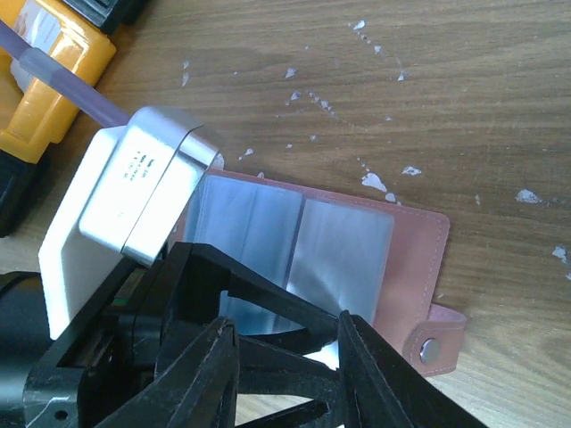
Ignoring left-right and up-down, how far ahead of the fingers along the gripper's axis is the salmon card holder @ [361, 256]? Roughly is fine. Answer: approximately 3 inches
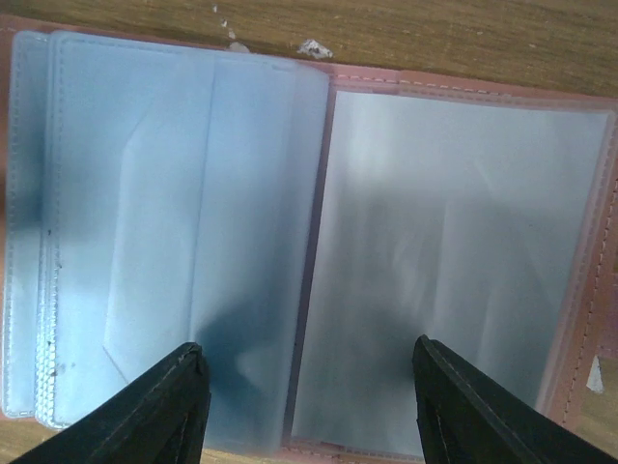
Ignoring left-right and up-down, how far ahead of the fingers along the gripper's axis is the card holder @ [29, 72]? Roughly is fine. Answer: approximately 1 inch
